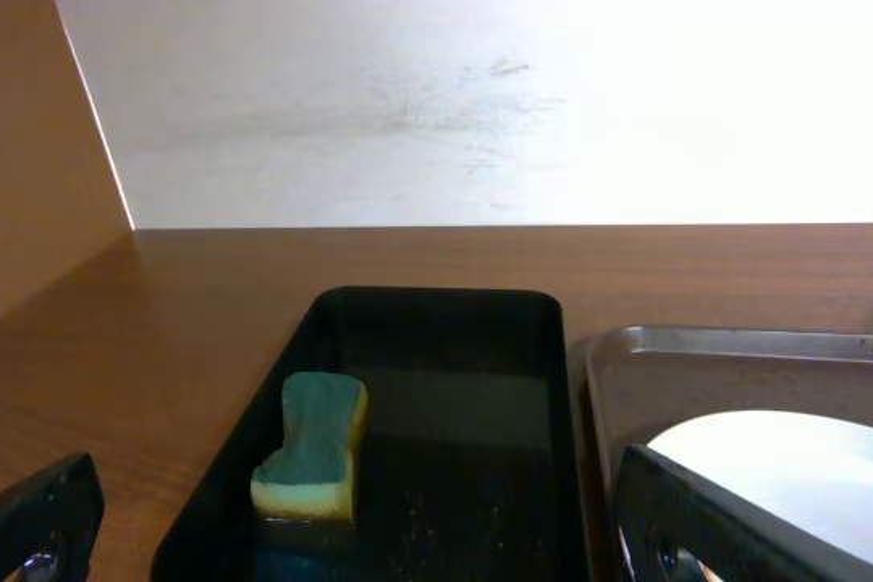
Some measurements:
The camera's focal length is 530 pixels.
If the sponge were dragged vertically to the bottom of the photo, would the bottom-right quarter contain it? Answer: no
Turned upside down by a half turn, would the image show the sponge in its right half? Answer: yes
